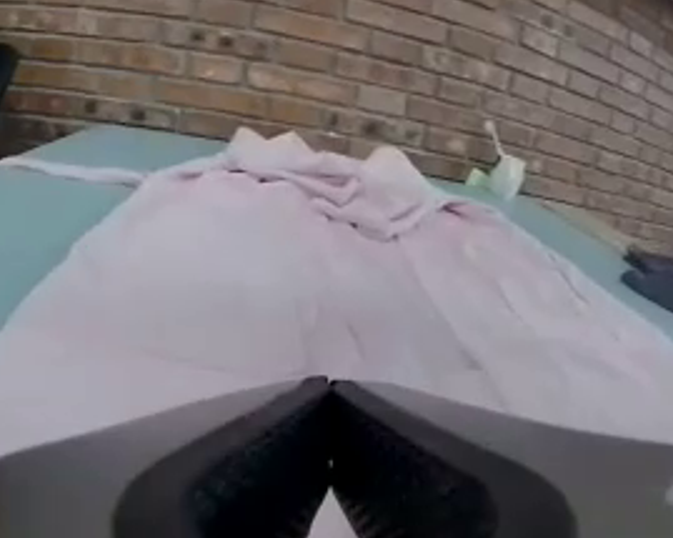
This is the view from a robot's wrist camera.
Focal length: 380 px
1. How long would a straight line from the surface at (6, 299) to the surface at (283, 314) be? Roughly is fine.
19 cm
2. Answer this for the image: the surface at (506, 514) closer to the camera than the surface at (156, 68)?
yes
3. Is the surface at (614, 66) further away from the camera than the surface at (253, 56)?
yes
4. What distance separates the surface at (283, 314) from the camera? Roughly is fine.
27 cm
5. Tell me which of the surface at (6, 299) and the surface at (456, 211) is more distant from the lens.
the surface at (456, 211)
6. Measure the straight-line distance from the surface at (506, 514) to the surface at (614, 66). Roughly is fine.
121 cm
